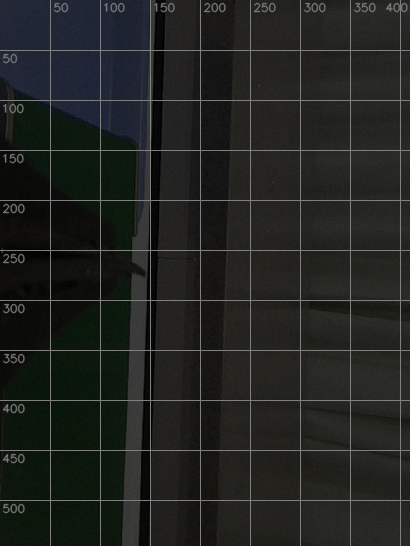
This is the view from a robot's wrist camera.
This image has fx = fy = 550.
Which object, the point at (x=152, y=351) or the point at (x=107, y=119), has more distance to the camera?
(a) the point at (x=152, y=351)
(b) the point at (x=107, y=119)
(a) the point at (x=152, y=351)
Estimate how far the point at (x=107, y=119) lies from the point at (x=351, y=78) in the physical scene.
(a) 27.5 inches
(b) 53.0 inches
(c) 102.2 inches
(a) 27.5 inches
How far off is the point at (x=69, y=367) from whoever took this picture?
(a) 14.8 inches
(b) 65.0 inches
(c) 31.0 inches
(a) 14.8 inches
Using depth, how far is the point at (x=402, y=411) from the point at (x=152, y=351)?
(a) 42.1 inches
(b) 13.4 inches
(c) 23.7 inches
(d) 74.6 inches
(c) 23.7 inches
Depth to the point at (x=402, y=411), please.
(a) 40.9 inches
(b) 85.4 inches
(a) 40.9 inches
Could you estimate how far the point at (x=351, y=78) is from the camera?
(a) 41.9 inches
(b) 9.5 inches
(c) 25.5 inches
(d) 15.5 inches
(a) 41.9 inches
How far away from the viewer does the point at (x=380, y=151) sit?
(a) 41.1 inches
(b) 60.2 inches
(a) 41.1 inches
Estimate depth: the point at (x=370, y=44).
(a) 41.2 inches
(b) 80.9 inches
(a) 41.2 inches
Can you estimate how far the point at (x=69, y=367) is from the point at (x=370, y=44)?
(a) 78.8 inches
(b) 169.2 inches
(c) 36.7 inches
(c) 36.7 inches
